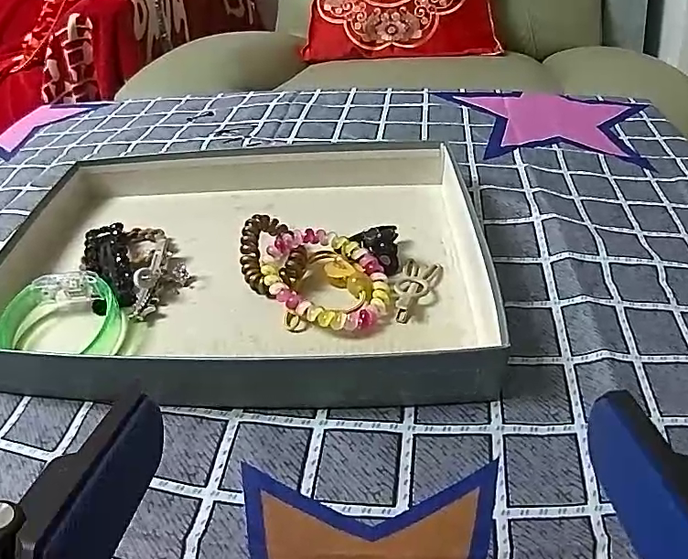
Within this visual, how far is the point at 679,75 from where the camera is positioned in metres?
0.745

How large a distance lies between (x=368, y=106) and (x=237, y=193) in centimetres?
20.5

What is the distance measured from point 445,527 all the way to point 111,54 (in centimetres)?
105.3

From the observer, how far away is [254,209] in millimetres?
397

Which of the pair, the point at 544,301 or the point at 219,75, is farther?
the point at 219,75

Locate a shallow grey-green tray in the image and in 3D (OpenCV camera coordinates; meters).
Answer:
[224, 374], at (-0.052, 0.042, 0.241)

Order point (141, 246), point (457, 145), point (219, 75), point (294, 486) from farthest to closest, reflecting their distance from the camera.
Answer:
point (219, 75)
point (457, 145)
point (141, 246)
point (294, 486)

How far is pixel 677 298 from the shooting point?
0.300 m

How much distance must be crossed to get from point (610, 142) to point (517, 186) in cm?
15.2

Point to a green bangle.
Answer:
(68, 320)

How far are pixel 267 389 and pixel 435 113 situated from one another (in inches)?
14.80

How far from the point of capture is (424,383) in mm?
243

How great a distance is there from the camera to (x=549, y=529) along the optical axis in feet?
0.644

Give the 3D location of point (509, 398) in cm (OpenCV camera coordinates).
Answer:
(7.7, 5.7, 25.4)

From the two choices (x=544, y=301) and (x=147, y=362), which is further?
(x=544, y=301)

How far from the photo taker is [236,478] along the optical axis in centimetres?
22.8

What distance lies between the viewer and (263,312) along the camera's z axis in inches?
12.08

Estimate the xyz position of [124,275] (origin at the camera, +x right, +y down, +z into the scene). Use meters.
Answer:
(-0.134, -0.001, 0.327)

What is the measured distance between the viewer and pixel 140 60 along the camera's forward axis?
1.014 metres
